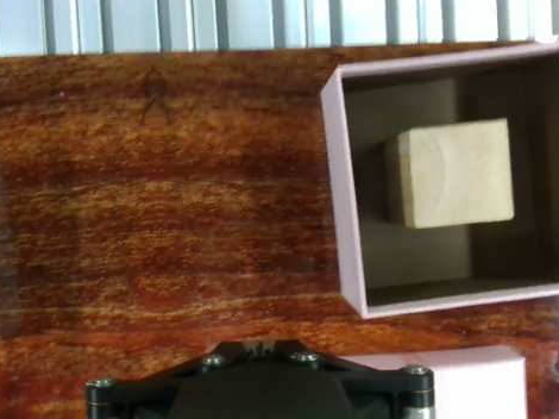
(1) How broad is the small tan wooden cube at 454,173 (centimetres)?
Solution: 6.5
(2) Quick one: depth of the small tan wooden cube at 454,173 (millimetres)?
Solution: 325
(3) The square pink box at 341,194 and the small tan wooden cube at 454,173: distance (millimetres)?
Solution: 69
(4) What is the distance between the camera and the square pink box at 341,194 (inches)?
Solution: 13.5
